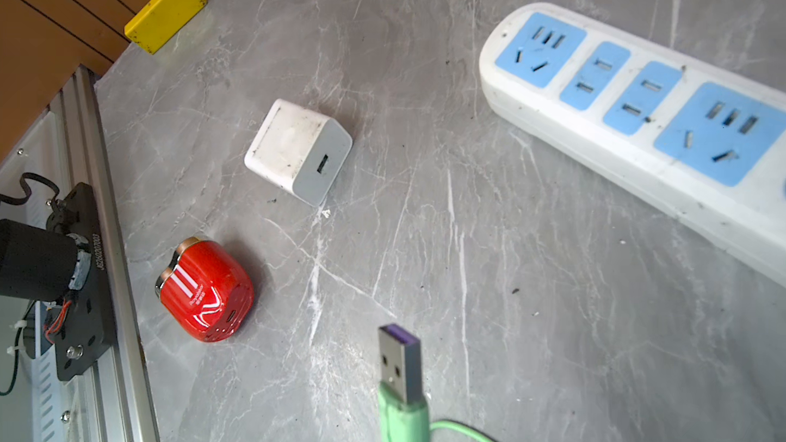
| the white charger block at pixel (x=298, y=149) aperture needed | 0.062 meters |
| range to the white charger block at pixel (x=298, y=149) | 0.241 meters |
